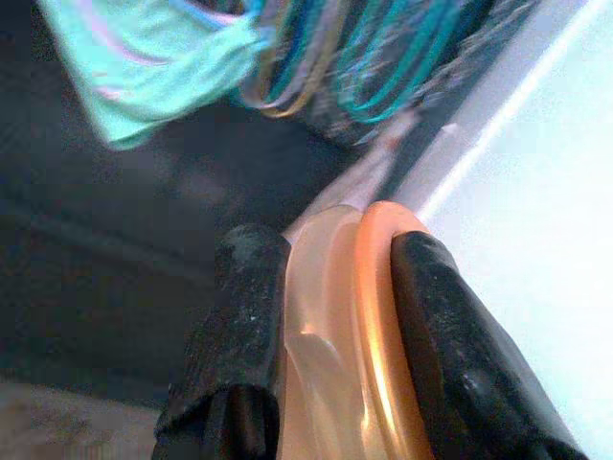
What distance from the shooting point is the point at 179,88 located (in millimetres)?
383

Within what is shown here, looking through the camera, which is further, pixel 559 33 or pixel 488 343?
pixel 559 33

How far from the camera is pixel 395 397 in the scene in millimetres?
62

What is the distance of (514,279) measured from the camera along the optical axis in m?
0.408

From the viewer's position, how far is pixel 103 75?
0.376 metres

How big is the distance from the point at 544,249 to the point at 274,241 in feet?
1.297

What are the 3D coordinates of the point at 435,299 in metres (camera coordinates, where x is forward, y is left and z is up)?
(0.065, -0.021, -0.012)

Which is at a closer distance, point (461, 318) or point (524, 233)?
point (461, 318)

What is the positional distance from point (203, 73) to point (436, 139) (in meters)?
0.336

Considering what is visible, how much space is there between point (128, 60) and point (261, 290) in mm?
389

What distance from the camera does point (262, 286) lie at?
0.068 metres

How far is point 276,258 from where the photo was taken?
0.078 metres

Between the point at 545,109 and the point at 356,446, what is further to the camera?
the point at 545,109

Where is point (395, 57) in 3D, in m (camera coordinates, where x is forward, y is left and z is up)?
(0.438, -0.095, 0.194)

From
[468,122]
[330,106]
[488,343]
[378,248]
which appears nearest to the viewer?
[488,343]

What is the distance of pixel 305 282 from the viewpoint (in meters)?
0.081

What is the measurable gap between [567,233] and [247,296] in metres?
0.410

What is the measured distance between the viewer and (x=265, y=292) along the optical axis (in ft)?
0.219

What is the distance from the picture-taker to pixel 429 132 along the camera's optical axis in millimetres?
538

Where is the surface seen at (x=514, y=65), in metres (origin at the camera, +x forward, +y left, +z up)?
(0.514, -0.271, 0.216)

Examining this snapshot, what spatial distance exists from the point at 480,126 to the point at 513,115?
47 mm

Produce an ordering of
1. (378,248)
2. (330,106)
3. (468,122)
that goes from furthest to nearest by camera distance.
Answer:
(468,122)
(330,106)
(378,248)

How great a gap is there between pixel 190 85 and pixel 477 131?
383 mm
